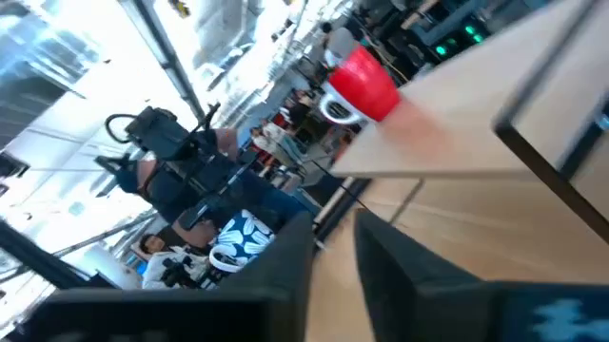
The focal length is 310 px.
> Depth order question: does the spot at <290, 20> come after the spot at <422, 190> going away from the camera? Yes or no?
Yes
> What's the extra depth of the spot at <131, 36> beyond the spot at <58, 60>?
Approx. 45cm
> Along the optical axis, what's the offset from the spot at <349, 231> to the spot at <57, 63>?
Approx. 196cm
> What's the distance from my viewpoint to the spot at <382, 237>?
Approx. 8cm
